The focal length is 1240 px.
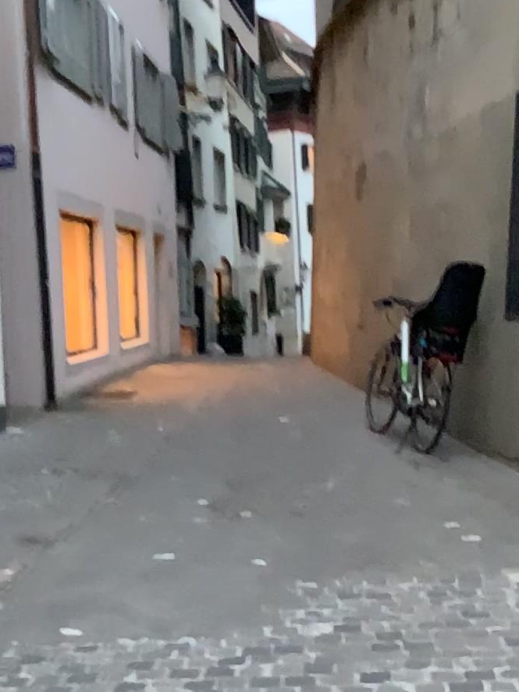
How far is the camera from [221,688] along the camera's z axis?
3882 millimetres

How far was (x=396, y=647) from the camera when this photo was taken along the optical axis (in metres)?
4.20

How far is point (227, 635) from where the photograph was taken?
440 centimetres

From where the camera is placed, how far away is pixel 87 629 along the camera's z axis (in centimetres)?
452

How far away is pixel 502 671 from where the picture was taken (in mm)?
3918
